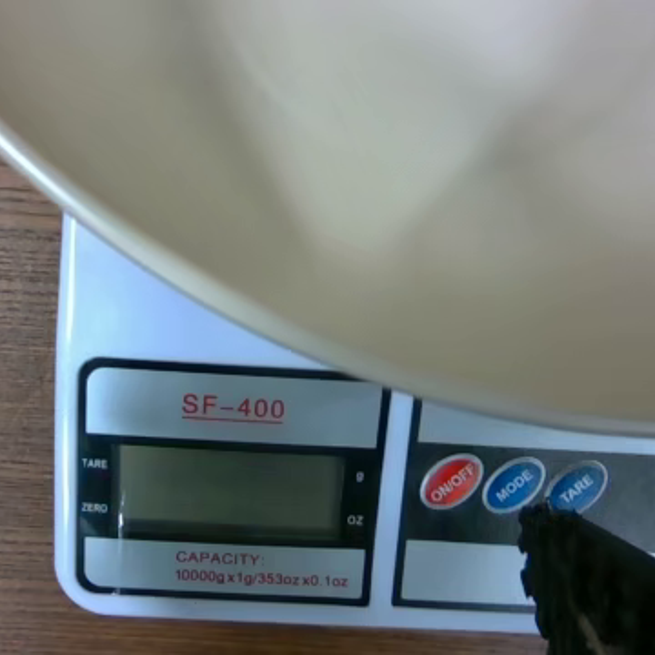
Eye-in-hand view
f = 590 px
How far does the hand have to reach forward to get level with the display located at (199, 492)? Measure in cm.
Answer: 3.2
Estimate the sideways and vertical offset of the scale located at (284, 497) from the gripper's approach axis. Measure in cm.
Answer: 0.6 to the right, then 2.0 down
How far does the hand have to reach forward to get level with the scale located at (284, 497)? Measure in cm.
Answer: 3.2
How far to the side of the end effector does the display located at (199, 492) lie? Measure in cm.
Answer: 1.3 to the left
